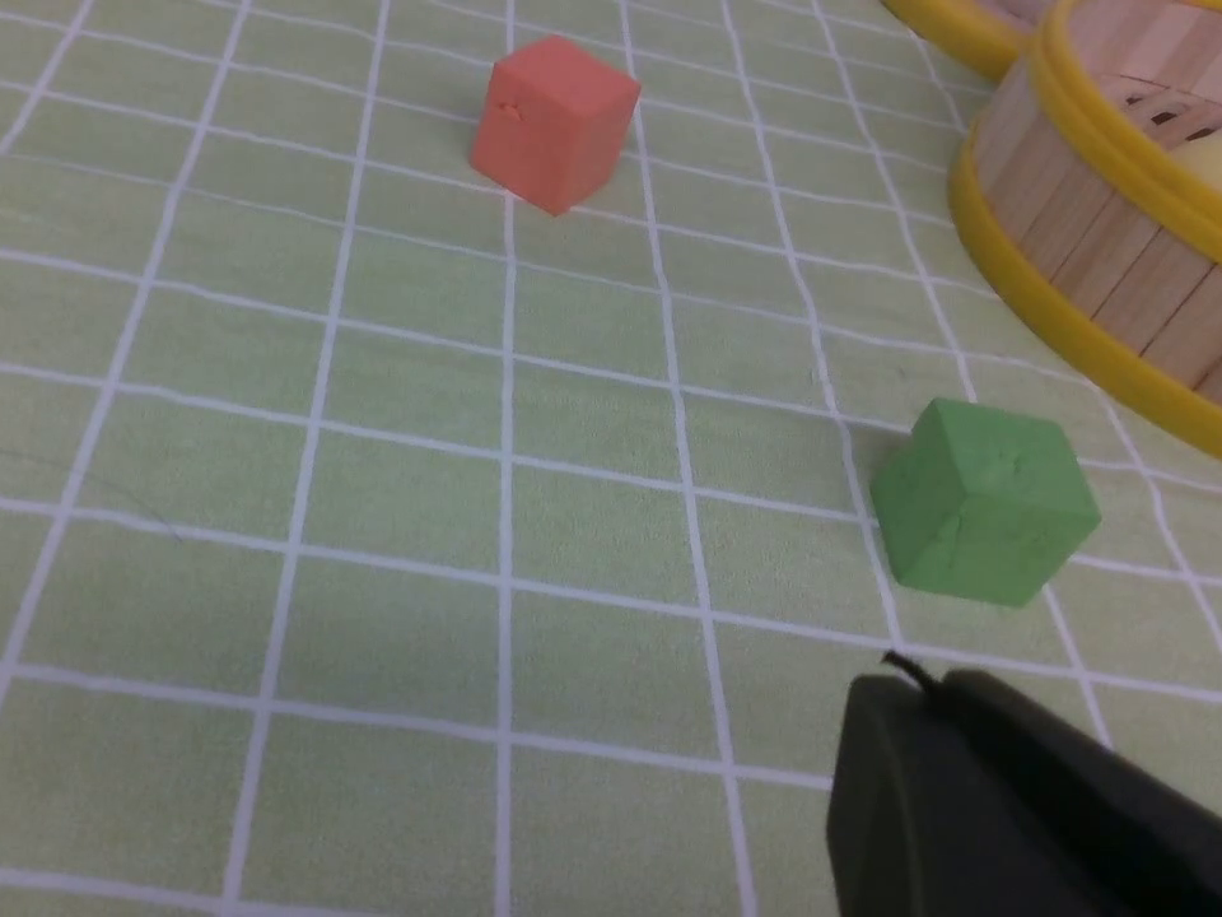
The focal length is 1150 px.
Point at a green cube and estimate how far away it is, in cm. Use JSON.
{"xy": [980, 492], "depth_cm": 26.5}
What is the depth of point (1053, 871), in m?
0.085
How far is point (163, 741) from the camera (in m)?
0.214
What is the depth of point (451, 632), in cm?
24.5
